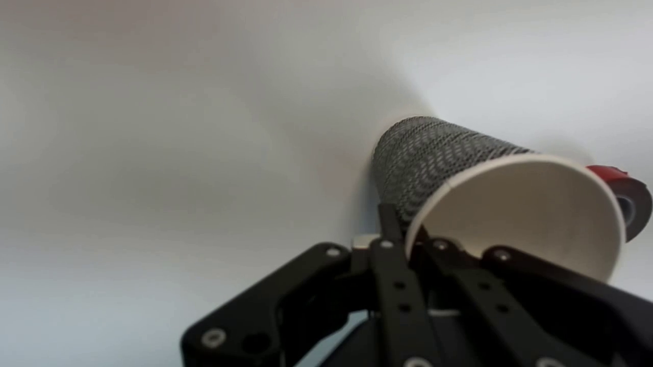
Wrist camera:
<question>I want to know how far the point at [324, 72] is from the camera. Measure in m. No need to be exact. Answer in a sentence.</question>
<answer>The point at [324, 72] is at a depth of 0.25 m.</answer>
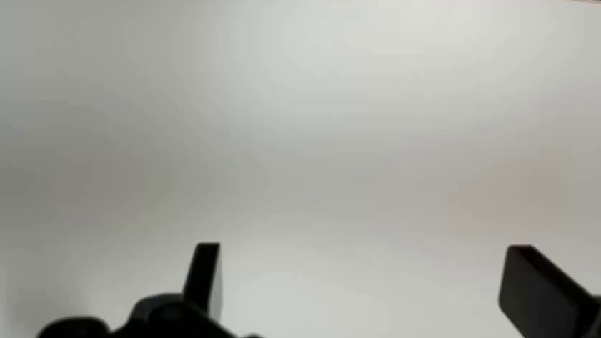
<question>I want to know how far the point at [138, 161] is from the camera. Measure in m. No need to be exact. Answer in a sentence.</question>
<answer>The point at [138, 161] is at a depth of 0.52 m.</answer>
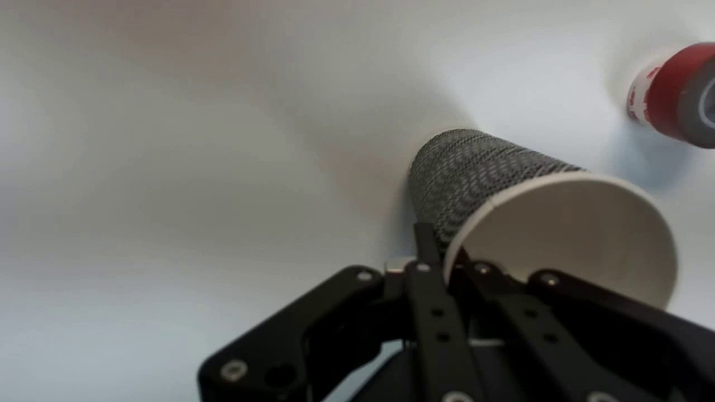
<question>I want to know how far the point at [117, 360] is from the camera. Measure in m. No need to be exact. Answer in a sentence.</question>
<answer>The point at [117, 360] is at a depth of 0.33 m.</answer>
